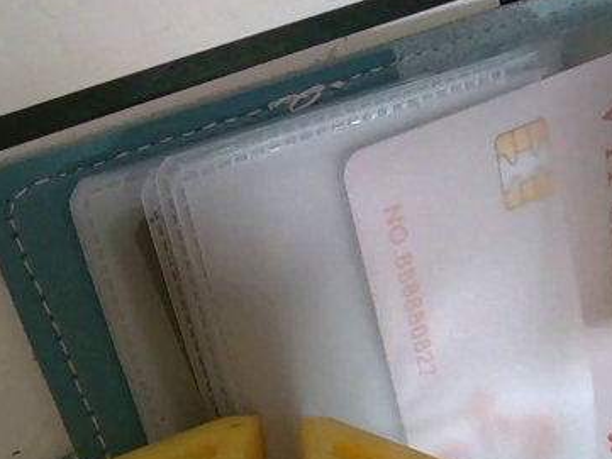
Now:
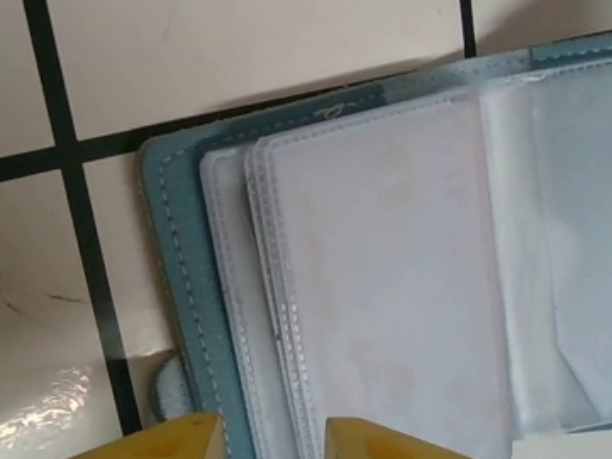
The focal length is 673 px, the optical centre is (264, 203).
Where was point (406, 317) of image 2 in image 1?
[379, 391]
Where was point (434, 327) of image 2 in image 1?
[433, 398]
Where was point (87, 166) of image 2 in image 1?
out of view
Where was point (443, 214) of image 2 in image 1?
[439, 232]
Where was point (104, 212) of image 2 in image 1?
out of view
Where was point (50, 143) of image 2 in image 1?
out of view
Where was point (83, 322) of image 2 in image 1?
out of view
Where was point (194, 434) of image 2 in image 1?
on the gripper
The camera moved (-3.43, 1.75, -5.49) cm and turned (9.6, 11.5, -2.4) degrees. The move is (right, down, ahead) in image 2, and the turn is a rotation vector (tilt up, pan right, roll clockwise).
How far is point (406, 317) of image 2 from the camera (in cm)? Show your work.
In image 1: (379, 391)
Lens distortion: small
With the camera's turn undone = (379, 391) rotated by (-9.6, -11.5, 2.4) degrees = (235, 519)
Parallax in y = 519 − 317 = 202 px
Pixels from centre = 519 − 203 = 316 px
Depth = (focal length × move down − pixels from centre × move ahead) / parallax = (673 × 1.75 − 316 × (-5.49)) / 202 = (1177.75 − (-1734.84)) / 202 = 2912.59 / 202 = 14.4 cm
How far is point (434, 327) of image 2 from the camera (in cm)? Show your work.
In image 1: (433, 398)
Lens distortion: small
With the camera's turn undone = (433, 398) rotated by (-9.6, -11.5, 2.4) degrees = (290, 525)
Parallax in y = 525 − 327 = 198 px
Pixels from centre = 525 − 203 = 322 px
Depth = (focal length × move down − pixels from centre × move ahead) / parallax = (673 × 1.75 − 322 × (-5.49)) / 198 = (1177.75 − (-1767.78)) / 198 = 2945.53 / 198 = 14.9 cm
